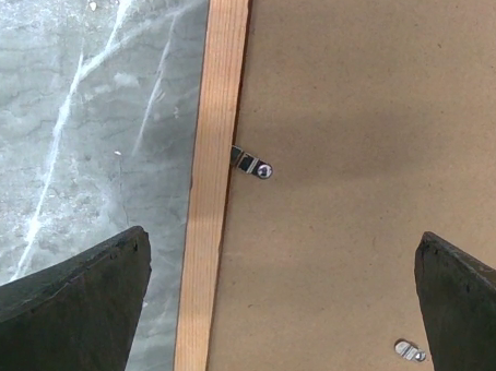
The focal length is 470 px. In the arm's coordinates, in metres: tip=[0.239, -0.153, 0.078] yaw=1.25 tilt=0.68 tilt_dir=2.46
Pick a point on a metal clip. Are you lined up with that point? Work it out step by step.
Metal clip: pixel (249, 164)
Where the gripper would land if it went straight down: (247, 183)
Error right in the image ≈ 0.001 m
Error up in the image ≈ 0.009 m
Image right, in the arm's axes = (cos(yaw), sin(yaw)) = (cos(1.25), sin(1.25)) = (0.315, 0.949)
Image up, in the arm's axes = (-sin(yaw), cos(yaw)) = (-0.949, 0.315)
Move = error right * image right + error up * image up = 0.001 * (0.315, 0.949) + 0.009 * (-0.949, 0.315) = (-0.008, 0.004) m
Target = tip + move = (0.239, -0.153) + (-0.008, 0.004) = (0.231, -0.149) m
Length of the move = sqrt((-0.008)^2 + 0.004^2) = 0.009 m
Lined up (within 0.02 m)? 0.009 < 0.02, so yes
